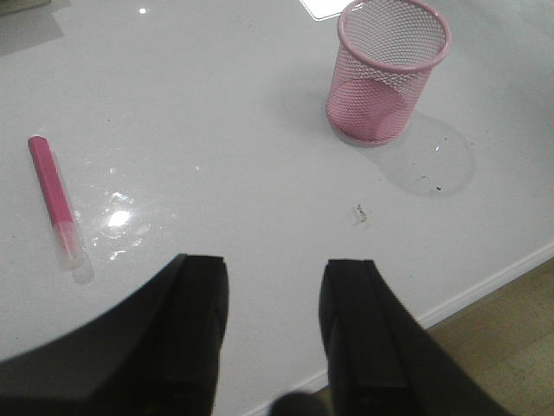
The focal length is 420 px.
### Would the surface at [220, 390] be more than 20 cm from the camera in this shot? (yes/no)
yes

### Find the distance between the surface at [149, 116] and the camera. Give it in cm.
41.2 cm

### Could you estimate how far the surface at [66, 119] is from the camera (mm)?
407 mm

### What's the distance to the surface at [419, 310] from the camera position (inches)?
12.8 in

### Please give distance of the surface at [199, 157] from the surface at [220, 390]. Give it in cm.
19.6 cm

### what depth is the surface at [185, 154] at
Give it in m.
0.391 m

